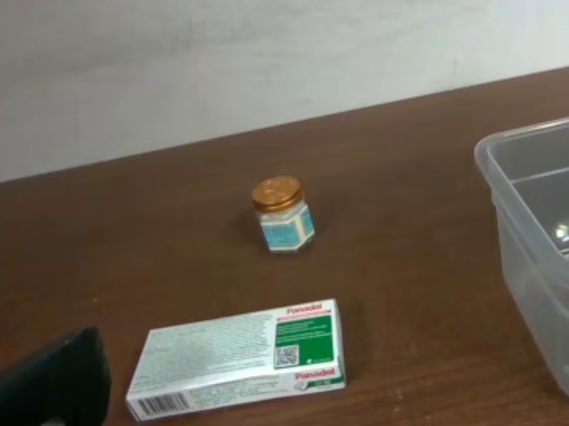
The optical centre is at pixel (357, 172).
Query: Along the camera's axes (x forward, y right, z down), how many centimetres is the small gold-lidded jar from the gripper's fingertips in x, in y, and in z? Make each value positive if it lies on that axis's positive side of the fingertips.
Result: 29.2, -5.7, -1.2
